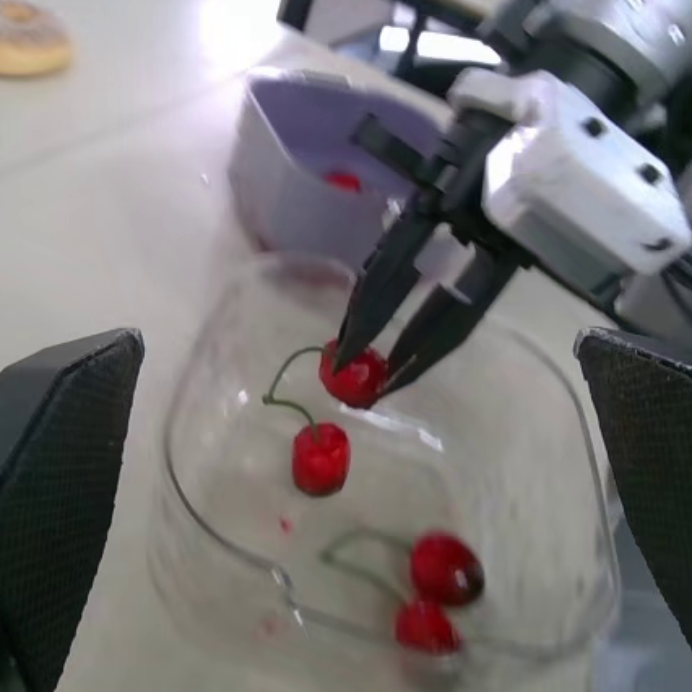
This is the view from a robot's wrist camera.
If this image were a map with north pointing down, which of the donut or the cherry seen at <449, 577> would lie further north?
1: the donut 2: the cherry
2: the cherry
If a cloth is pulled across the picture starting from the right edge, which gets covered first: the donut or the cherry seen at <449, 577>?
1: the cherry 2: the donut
1: the cherry
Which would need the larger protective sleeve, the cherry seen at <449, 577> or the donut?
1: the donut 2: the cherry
1: the donut
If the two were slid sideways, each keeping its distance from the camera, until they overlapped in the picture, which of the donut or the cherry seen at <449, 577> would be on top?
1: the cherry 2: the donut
1: the cherry
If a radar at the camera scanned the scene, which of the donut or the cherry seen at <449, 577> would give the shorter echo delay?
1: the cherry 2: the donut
1: the cherry
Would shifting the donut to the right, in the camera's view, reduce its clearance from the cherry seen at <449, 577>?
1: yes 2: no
1: yes
